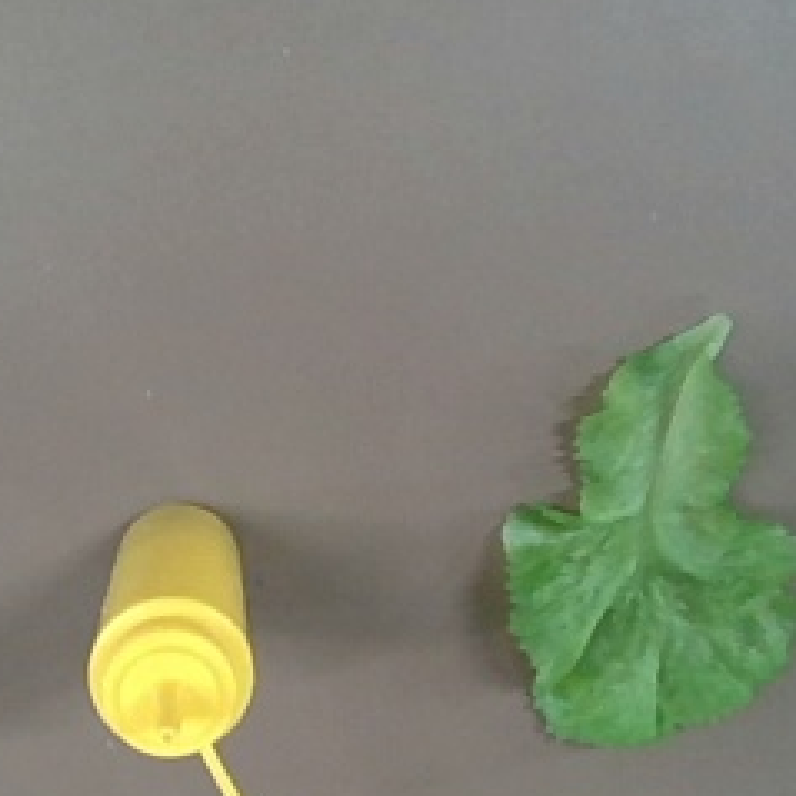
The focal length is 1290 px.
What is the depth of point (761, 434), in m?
0.49
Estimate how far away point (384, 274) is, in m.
0.48
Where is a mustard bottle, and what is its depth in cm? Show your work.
Pixel: (168, 631)
Endpoints: (114, 732), (251, 701)
Span in the image = √((251 − 114)² + (732 − 701)²) = 140 px
True span ≈ 3.9 cm
Distance from the camera = focal length × true span ÷ span in the image = 1290 × 3.9 ÷ 140 = 35.9 cm
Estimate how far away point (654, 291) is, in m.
0.48
